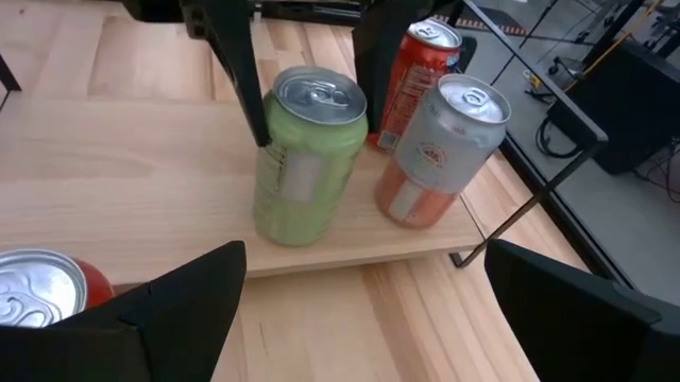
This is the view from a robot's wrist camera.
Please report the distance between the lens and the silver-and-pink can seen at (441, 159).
approximately 24.7 cm

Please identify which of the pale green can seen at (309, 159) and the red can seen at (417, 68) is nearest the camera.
the pale green can

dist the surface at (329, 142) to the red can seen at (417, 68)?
approximately 14.3 cm

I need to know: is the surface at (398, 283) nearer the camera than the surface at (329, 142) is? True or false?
false

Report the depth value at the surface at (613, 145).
approximately 202.0 cm

